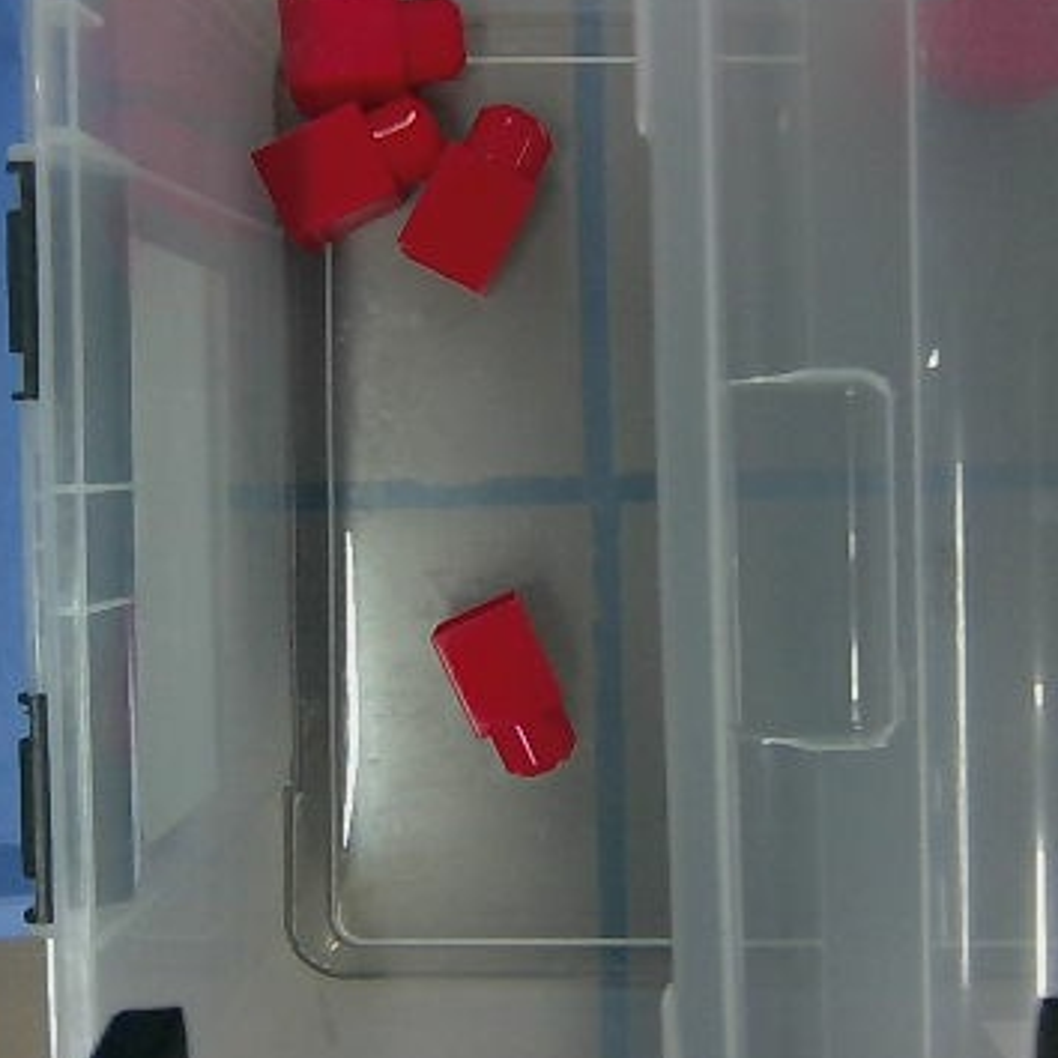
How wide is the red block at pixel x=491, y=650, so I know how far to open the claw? I'd say 3.1 cm.
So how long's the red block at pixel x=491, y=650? I make the red block at pixel x=491, y=650 about 5.6 cm.
